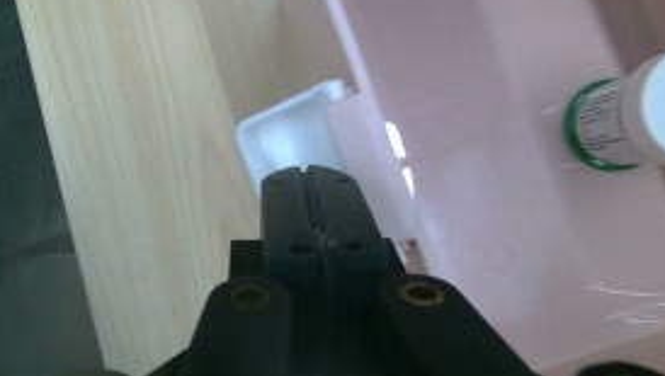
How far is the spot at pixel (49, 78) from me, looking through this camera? 9.1 inches
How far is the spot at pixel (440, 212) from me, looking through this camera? 9.5 inches
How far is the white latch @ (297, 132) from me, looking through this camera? 4.9 inches
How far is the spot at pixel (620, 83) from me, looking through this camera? 8.1 inches
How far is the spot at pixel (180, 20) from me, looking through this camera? 9.3 inches
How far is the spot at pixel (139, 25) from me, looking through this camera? 9.3 inches
